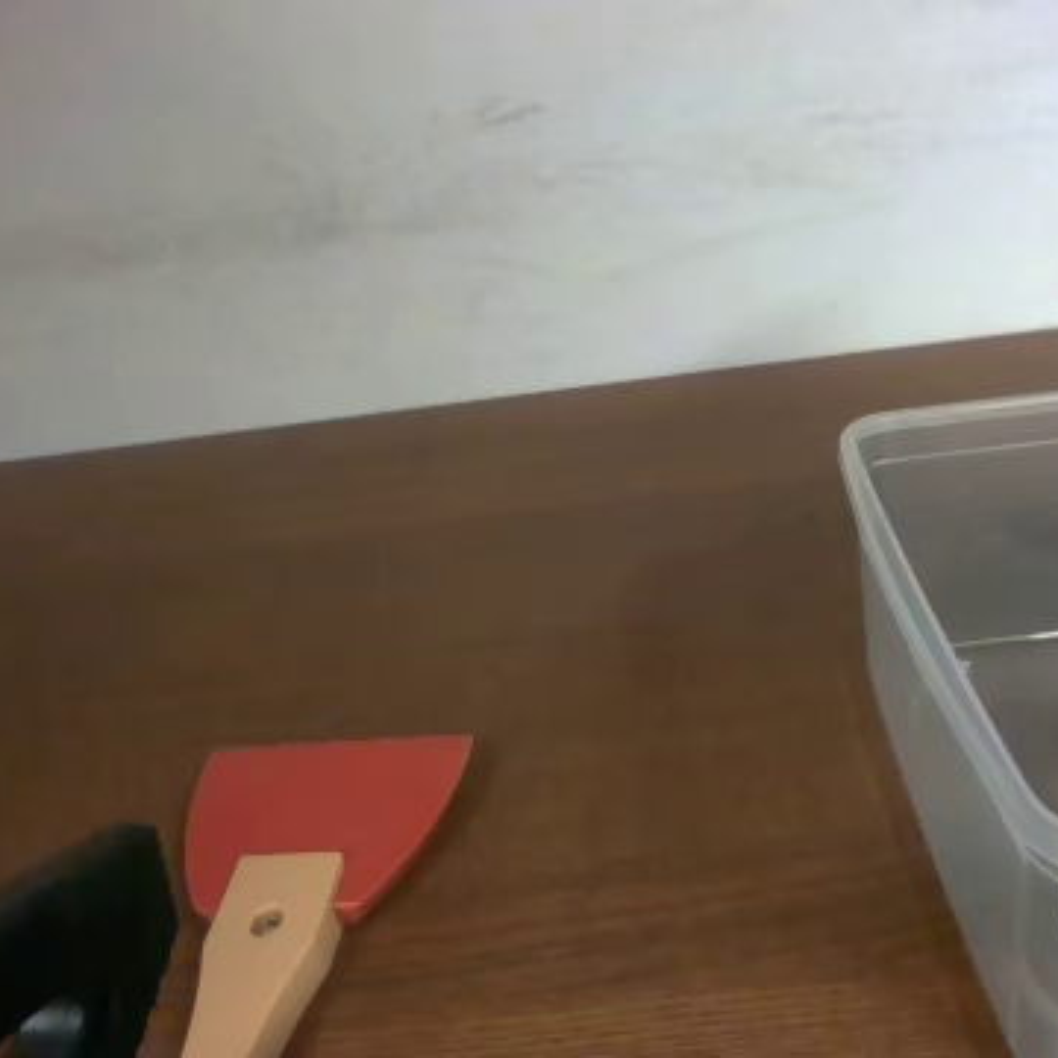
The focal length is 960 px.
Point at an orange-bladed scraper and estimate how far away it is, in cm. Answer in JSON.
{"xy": [315, 812], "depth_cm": 31.5}
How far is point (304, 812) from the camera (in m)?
0.316
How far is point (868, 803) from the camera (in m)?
0.310
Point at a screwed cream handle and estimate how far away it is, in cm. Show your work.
Location: (268, 944)
Edges: (204, 944), (328, 968)
Apparent size = √((328 - 204)² + (968 - 944)²) = 126 px
True size ≈ 3.6 cm
Depth = focal length × true size / apparent size = 960 × 3.6 / 126 = 27.4 cm
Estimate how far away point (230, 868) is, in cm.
29.9
